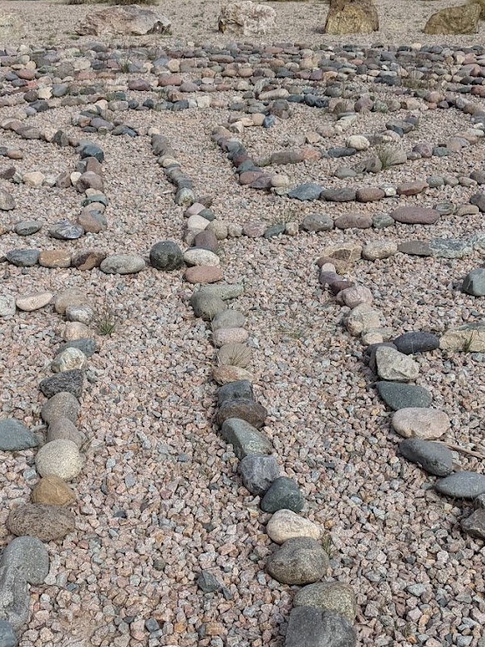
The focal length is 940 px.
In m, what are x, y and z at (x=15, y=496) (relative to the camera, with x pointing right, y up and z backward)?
(-0.98, -0.74, -3.97)

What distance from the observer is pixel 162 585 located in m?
3.46

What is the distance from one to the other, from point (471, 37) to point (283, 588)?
564 inches

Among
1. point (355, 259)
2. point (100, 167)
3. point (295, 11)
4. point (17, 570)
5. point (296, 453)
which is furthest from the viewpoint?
point (295, 11)

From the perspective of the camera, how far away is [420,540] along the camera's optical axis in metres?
3.71

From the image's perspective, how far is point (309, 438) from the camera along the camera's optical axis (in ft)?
14.7

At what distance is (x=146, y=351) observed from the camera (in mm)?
5367

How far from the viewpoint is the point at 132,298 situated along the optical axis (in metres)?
6.11

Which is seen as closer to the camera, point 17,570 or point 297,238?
point 17,570

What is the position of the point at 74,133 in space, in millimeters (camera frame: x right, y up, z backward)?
(-1766, 1990, -9962)

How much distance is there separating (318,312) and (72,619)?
305 centimetres

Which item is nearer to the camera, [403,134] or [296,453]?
[296,453]

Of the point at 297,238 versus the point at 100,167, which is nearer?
the point at 297,238

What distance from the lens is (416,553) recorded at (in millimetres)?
3632

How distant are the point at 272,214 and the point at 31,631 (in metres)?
4.98

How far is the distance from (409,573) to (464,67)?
426 inches

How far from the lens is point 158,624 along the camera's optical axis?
3.27 m

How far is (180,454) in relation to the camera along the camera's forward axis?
14.2 feet

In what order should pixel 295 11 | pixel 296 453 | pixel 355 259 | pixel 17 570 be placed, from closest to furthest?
pixel 17 570 < pixel 296 453 < pixel 355 259 < pixel 295 11

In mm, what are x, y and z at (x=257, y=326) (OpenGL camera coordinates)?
(90, -19, -5723)

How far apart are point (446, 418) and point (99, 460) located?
64.6 inches

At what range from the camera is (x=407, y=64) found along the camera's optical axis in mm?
13412

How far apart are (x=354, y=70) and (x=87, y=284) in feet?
25.1
